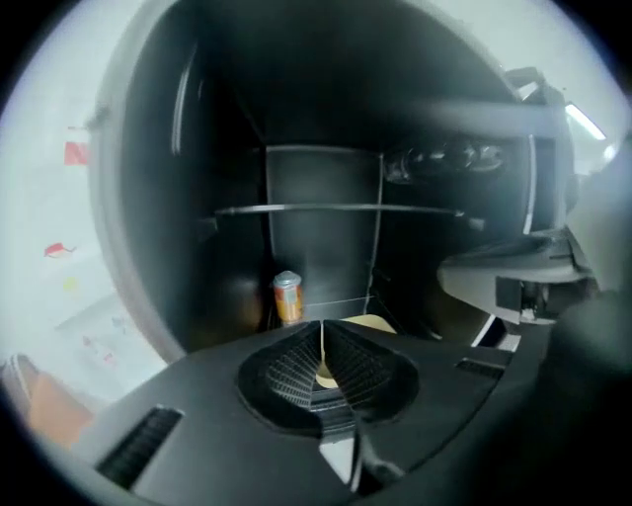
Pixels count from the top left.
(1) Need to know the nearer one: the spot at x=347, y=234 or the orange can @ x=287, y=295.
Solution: The orange can @ x=287, y=295
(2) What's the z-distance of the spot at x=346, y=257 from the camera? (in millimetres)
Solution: 393 millimetres
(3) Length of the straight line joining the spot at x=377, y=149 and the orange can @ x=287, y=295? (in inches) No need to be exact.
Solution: 16 inches
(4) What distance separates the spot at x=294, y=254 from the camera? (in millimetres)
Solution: 371 millimetres
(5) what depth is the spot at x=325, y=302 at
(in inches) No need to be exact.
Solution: 17 inches
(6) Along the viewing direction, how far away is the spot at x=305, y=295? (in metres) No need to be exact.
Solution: 0.40 metres
